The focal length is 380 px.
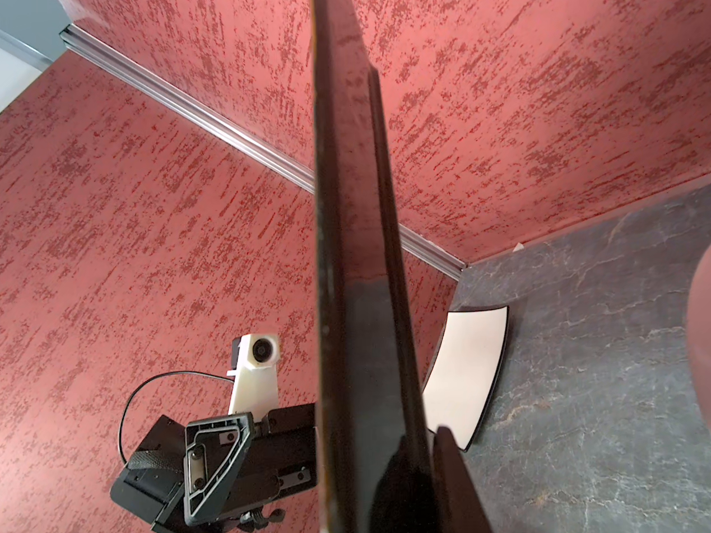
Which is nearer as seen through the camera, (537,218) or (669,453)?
(669,453)

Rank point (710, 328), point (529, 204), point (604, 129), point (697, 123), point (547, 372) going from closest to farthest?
point (710, 328), point (697, 123), point (604, 129), point (547, 372), point (529, 204)

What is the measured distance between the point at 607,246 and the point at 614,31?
0.263 m

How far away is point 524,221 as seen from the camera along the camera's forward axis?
0.641m

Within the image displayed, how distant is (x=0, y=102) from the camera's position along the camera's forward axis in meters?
0.765

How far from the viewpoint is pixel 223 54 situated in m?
0.616

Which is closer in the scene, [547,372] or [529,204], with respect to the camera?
[547,372]

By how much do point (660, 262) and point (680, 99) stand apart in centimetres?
16.3

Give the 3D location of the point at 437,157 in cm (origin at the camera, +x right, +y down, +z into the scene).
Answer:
(13.5, -16.7, 59.4)

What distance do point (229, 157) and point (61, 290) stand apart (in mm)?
368

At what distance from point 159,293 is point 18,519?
0.357 metres

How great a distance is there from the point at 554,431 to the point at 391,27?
1.585 feet

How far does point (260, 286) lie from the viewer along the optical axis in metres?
0.814

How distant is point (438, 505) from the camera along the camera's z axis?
6.7 centimetres

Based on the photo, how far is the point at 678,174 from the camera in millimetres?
407

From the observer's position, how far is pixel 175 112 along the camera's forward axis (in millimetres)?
829

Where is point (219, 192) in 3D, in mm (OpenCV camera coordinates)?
(-278, -149, 826)

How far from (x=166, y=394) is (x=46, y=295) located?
25.6 centimetres

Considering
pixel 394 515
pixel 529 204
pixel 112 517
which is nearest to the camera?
pixel 394 515

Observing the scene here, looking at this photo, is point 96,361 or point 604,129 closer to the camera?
point 604,129

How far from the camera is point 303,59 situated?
1.757ft

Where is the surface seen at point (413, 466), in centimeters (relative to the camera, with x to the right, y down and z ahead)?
(1.2, 3.8, 7.9)

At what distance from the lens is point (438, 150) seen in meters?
0.576
